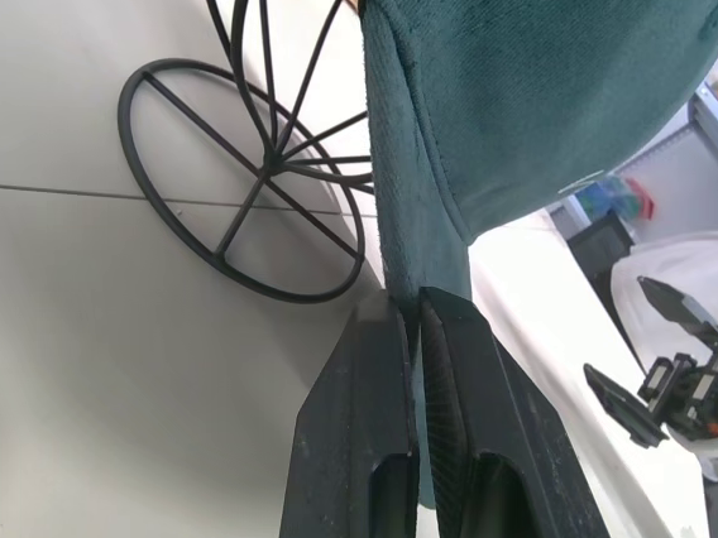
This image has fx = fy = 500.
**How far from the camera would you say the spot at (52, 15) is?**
0.176 metres

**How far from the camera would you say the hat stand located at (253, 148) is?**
0.232 metres

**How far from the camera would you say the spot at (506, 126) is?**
0.128 metres

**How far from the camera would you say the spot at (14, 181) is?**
0.135 metres

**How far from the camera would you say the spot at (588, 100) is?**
0.130 metres

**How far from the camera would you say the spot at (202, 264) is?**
0.175 metres

